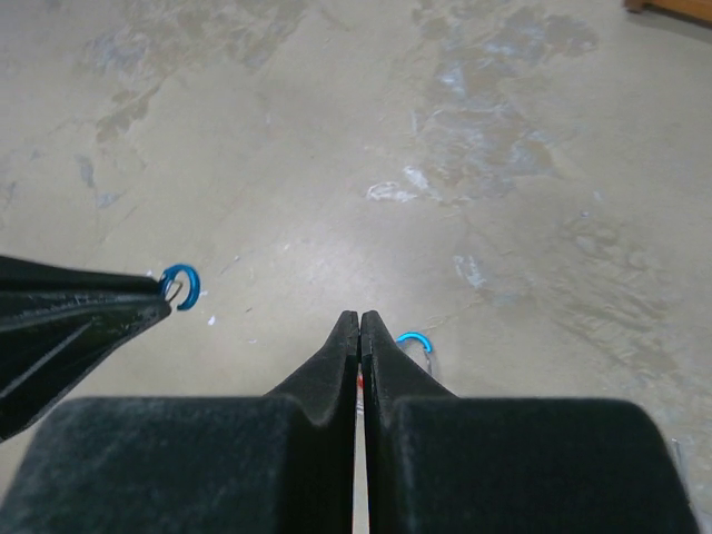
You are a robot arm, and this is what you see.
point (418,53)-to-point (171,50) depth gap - 7 centimetres
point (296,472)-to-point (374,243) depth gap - 25 centimetres
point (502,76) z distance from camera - 28 centimetres
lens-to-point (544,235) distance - 25 centimetres
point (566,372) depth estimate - 24 centimetres
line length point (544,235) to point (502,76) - 11 centimetres
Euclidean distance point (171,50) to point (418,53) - 22 centimetres
